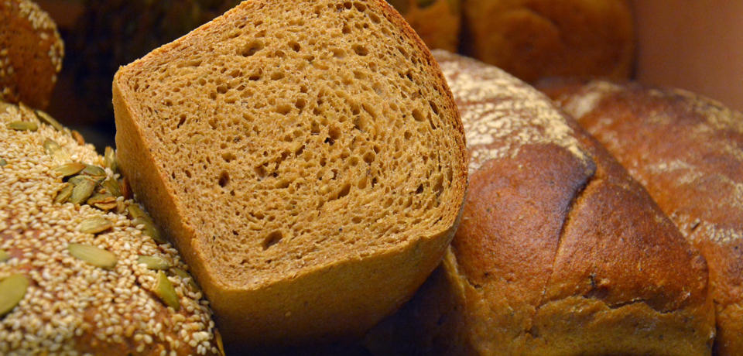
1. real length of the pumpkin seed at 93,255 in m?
About 0.014m.
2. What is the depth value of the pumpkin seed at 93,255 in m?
About 0.266m.
